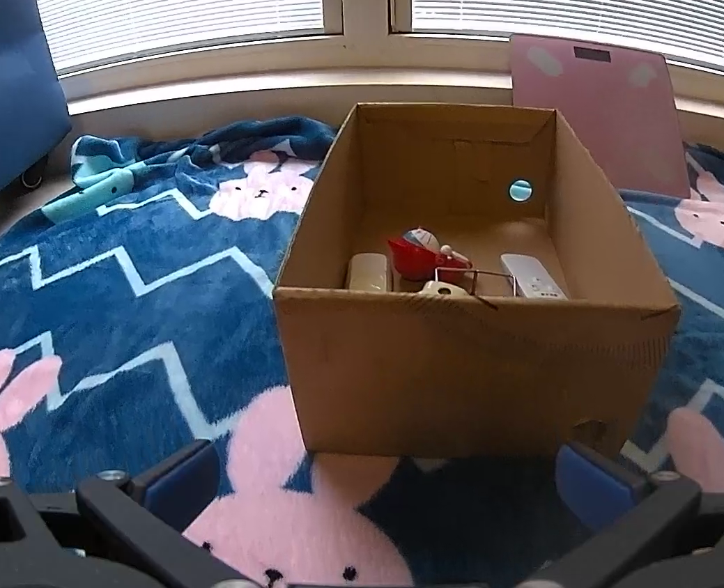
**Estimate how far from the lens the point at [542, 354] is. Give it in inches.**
The range from the camera to the point at [542, 354] is 10 in.

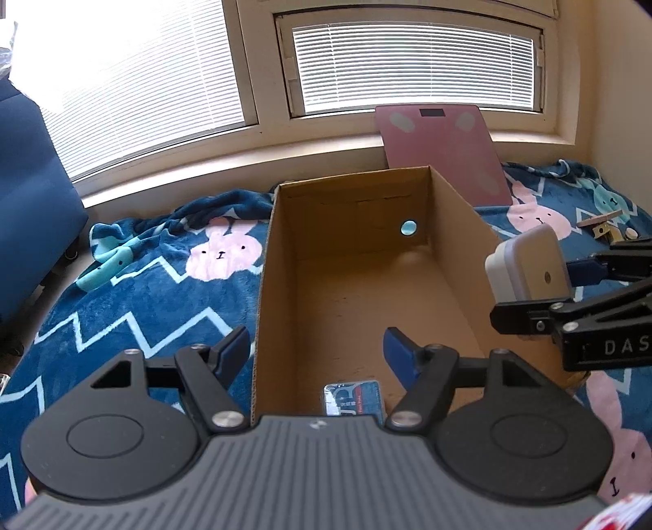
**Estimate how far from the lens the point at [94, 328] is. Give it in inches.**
The range from the camera to the point at [94, 328] is 16 in.

